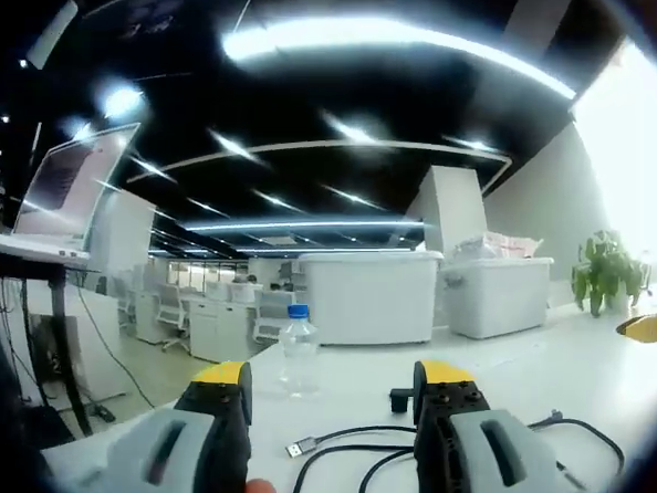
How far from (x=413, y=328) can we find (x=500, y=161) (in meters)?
3.383

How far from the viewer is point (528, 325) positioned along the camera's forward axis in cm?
53.8

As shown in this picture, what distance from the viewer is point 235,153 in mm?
2861

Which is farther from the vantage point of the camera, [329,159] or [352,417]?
[329,159]

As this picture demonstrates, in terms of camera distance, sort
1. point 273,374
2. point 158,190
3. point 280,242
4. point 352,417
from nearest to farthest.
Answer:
point 352,417 → point 273,374 → point 158,190 → point 280,242

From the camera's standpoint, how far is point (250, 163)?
11.345ft

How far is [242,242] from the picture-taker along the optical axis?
5.433m

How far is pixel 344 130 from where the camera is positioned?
2.691m

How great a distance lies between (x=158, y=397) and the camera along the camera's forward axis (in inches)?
47.07

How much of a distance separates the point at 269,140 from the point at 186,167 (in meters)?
1.745

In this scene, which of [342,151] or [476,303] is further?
[342,151]

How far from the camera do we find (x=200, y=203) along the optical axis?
4474 millimetres

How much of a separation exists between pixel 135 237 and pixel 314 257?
14.965 feet

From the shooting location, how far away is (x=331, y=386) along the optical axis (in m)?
0.346

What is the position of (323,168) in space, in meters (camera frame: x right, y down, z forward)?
(-0.083, -1.246, 3.594)

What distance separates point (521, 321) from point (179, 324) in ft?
10.377

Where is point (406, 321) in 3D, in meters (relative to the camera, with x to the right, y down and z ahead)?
(0.225, 0.216, 0.626)

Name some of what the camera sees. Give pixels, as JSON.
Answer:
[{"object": "black data cable", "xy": [361, 428]}, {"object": "clear water bottle", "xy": [299, 352]}, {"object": "white desk", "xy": [546, 369]}, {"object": "laptop", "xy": [76, 186]}, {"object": "plant", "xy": [607, 271]}]
